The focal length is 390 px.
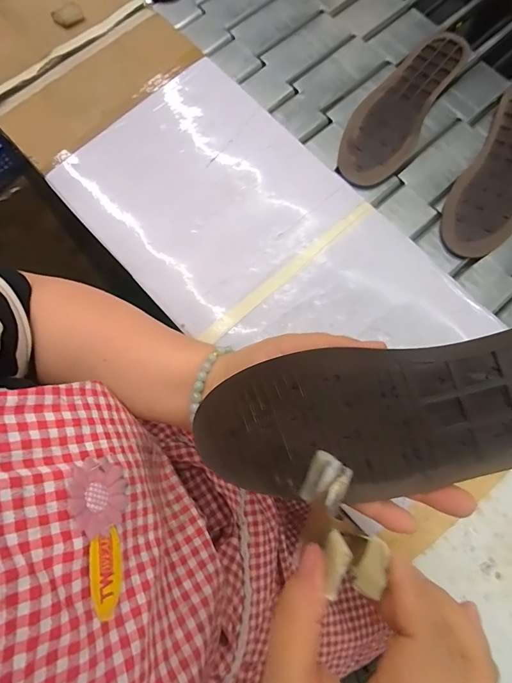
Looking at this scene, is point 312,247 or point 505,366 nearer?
point 505,366

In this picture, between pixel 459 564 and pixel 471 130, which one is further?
pixel 471 130

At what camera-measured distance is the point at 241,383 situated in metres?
0.23

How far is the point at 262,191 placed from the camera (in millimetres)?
432

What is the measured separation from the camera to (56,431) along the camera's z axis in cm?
20.7

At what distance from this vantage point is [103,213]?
43.1 cm

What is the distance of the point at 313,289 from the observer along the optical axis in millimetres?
394

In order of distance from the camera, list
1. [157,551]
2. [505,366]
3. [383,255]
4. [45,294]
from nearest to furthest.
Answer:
[505,366], [157,551], [45,294], [383,255]

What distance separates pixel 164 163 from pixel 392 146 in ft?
0.94

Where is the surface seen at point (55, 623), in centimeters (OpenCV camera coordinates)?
(-9.0, 12.6, 17.2)

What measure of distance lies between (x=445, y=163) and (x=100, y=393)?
0.49 metres

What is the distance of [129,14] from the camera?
0.50 metres

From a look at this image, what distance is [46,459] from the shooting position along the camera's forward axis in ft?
0.65

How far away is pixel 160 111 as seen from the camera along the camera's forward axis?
1.501ft

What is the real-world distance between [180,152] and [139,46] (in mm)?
170

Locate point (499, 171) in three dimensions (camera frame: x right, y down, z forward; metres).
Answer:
(0.304, -0.212, 0.481)

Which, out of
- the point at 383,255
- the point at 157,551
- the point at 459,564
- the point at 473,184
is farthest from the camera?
the point at 473,184

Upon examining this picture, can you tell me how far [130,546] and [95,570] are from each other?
3.0 centimetres

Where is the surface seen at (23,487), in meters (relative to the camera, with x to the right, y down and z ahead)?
(-0.109, 0.069, 0.181)

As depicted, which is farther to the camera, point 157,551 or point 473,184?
point 473,184

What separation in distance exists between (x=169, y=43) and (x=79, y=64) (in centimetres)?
11.5

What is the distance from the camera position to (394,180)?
0.49m

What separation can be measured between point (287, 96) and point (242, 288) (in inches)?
11.97
